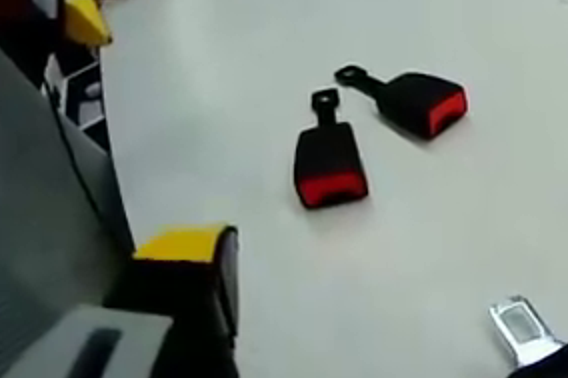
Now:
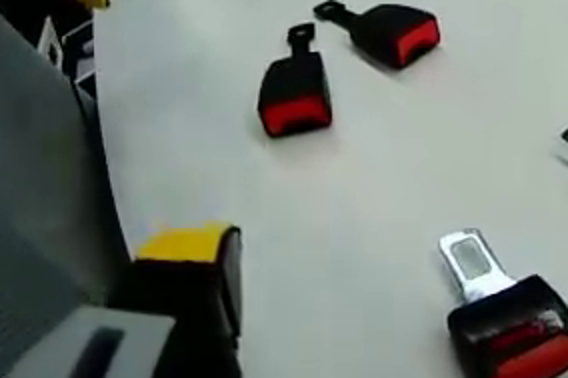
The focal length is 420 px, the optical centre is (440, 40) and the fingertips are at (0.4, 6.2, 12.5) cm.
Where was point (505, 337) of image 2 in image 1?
out of view
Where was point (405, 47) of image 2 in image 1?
[435, 118]
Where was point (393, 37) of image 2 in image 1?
[423, 108]
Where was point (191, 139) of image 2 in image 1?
[218, 201]
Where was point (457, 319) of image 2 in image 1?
out of view
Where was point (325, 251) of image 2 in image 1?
[375, 321]
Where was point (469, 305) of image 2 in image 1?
[524, 368]
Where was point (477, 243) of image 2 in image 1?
[525, 309]
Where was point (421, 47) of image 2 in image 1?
[449, 117]
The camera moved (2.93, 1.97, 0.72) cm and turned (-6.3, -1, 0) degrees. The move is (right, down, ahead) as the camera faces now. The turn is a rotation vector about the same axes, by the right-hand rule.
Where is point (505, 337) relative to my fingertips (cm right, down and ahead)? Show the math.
In image 1: out of view, so can't triangulate
Estimated depth ≈ 13.1 cm
Right of the camera ≈ 2.5 cm
Down from the camera ≈ 11.5 cm
Offset = (right, down, depth) - fingertips = (2.5, 11.5, 13.1) - (0.4, 6.2, 12.5) = (2.1, 5.3, 0.6) cm
Would closing now pinch that exact spot? no
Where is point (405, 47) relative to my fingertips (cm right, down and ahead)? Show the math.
In image 1: (435, 118)
Lens distortion: small
With the camera's turn undone = (435, 118) rotated by (6.3, 1, 0) degrees = (442, 71)
Disparity in x = 442 - 405 = 37 px
Pixels from centre = 442 - 440 = 2 px
Depth = (focal length · move right - pixels from centre · move ahead) / disparity = (420 · 2.93 - 2 · 0.72) / 37 = (1230.6 - 1.44) / 37 = 1229.16 / 37 = 33.2 cm
Right of the camera = (x - centre x) · depth / focal length = (405 - 440) · 33.2 / 420 = -2.8 cm
Down from the camera = (y - centre y) · depth / focal length = (47 - 40) · 33.2 / 420 = 0.6 cm
Offset = (right, down, depth) - fingertips = (-2.8, 0.6, 33.2) - (0.4, 6.2, 12.5) = (-3.2, -5.6, 20.7) cm
Would closing now pinch that exact spot? no
